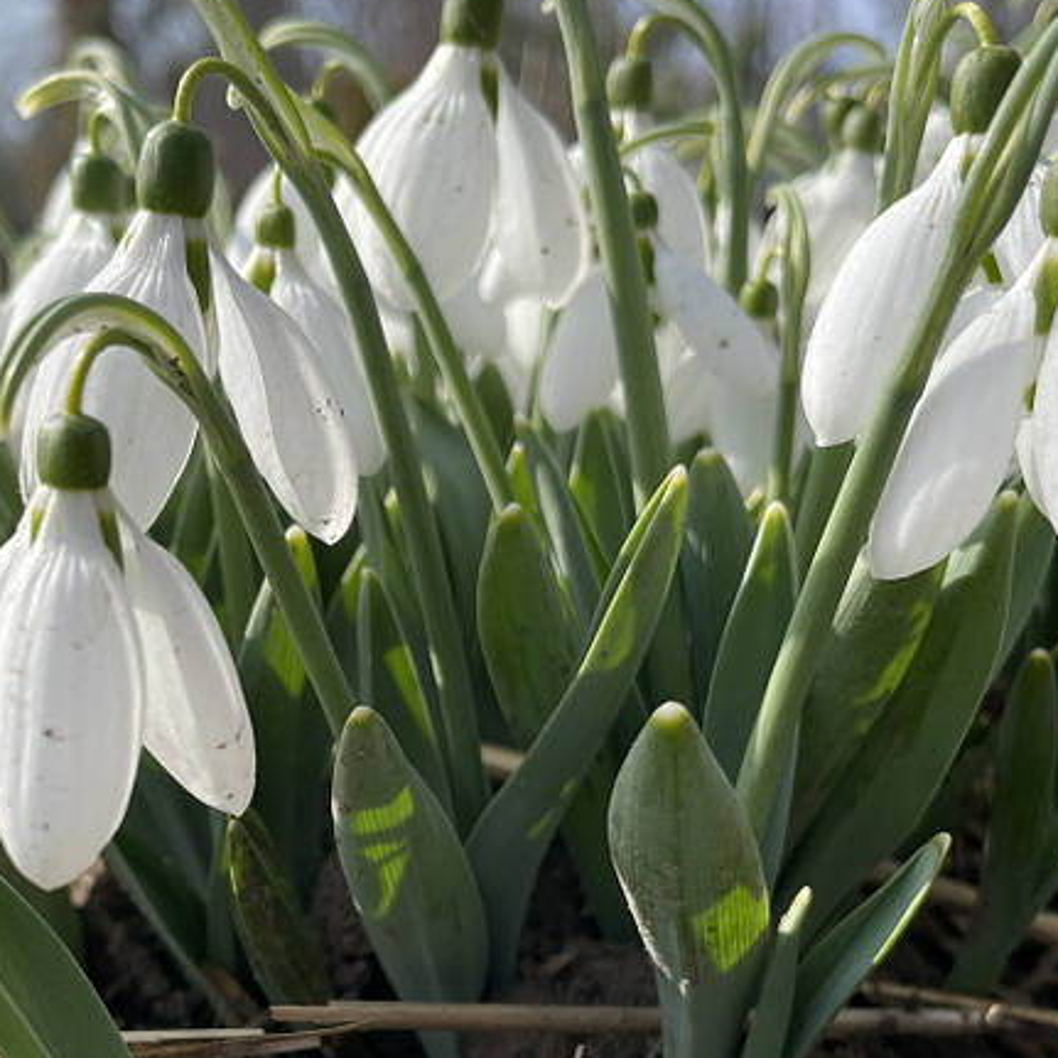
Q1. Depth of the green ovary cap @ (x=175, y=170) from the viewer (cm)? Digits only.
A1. 17.5

